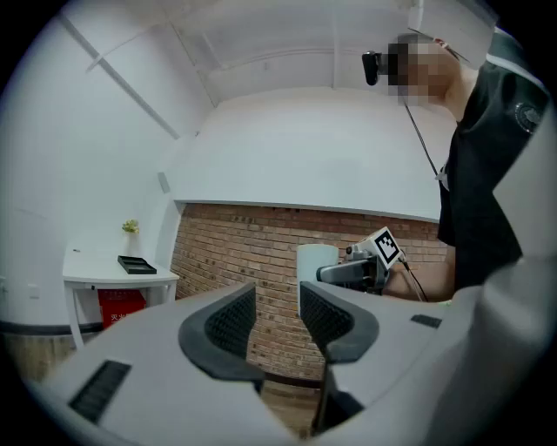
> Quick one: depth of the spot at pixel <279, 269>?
87.9 cm.
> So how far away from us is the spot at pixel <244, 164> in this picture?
101.8 cm.
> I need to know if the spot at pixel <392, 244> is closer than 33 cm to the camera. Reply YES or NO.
YES.
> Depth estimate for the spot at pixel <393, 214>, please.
73.2 cm.
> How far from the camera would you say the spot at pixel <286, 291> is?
83.0 cm.
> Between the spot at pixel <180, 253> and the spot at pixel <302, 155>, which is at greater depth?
The spot at pixel <180, 253>.
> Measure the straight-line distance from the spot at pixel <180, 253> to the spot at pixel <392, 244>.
149.3 cm.
